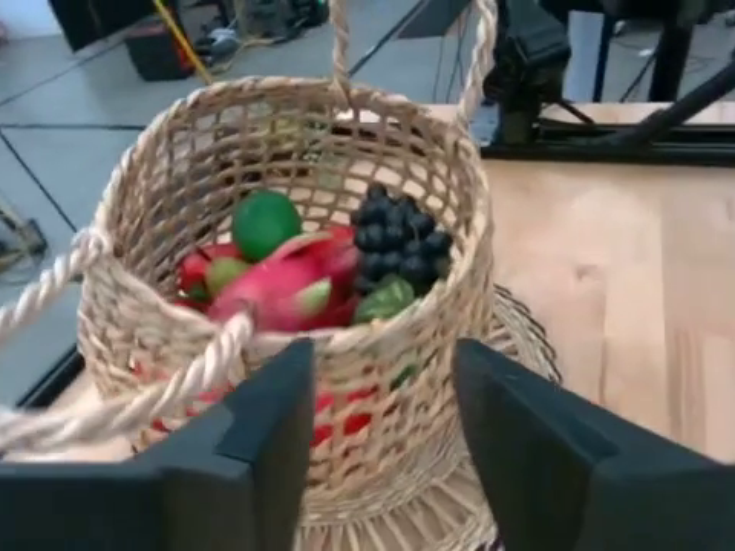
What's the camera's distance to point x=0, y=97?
4150 millimetres
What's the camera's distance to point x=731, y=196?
563 millimetres
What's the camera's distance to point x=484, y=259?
288 millimetres
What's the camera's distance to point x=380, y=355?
237 millimetres
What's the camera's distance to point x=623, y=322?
454 millimetres
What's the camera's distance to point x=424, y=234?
343 millimetres
